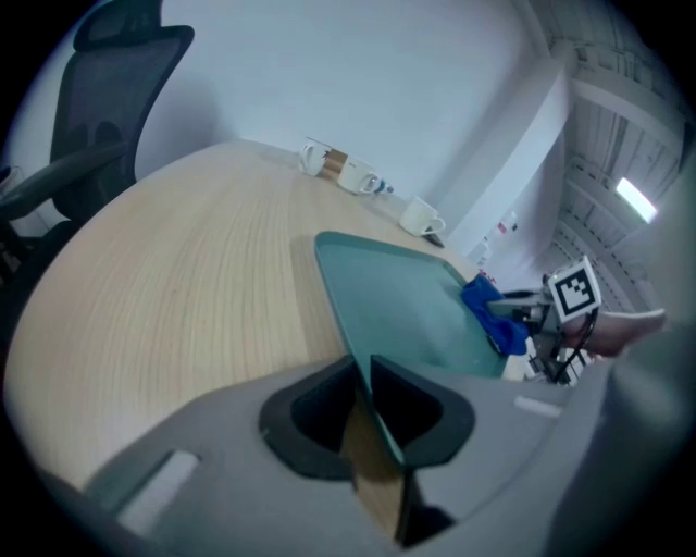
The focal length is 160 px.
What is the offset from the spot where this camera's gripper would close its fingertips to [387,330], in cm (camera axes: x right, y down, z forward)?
(2.8, -0.2, 4.1)

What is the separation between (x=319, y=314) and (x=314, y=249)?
0.082m

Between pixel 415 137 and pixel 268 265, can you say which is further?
pixel 415 137

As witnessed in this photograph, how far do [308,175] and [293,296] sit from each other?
0.417 meters

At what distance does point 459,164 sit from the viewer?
2.882 feet

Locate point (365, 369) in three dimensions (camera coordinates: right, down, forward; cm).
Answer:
(1.2, 7.5, 12.1)

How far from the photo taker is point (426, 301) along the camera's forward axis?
0.696 feet

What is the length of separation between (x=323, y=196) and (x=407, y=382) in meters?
0.361

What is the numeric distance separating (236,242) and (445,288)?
318mm

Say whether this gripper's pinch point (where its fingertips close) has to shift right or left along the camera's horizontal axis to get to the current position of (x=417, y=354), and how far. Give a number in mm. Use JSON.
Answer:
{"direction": "right", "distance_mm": 58}

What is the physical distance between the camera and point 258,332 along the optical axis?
3.73 inches

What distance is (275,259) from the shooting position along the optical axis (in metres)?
0.147

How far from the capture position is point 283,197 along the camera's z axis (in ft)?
0.808

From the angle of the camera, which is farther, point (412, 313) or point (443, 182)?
point (443, 182)

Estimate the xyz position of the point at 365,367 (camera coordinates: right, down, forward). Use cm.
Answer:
(1.2, 7.3, 12.3)

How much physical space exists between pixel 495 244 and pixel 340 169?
188.5 centimetres

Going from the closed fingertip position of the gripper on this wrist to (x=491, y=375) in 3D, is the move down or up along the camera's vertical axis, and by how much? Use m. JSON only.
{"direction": "down", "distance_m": 0.082}

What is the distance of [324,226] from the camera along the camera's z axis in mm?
236

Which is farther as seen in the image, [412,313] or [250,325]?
[412,313]

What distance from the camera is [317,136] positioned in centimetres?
60.2

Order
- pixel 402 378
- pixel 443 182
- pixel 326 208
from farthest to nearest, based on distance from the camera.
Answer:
pixel 443 182 → pixel 326 208 → pixel 402 378

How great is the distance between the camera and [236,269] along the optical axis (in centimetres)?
11.8

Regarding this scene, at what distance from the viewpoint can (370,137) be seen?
0.664 meters

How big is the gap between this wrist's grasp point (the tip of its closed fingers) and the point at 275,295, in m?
0.078

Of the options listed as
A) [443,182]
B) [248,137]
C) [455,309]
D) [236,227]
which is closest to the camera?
[236,227]

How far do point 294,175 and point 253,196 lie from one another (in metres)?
0.198

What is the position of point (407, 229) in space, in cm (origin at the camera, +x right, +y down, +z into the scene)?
(15.5, -13.2, 42.6)
